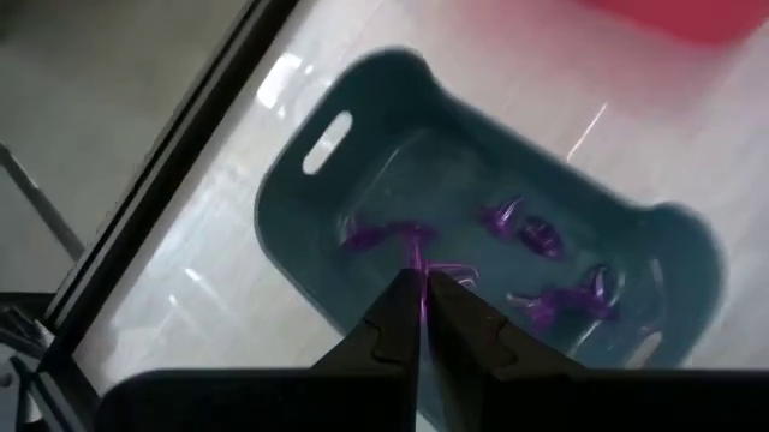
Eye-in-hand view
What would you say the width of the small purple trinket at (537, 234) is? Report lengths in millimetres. 19 mm.
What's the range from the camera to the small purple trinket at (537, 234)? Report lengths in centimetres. 18.1 cm.
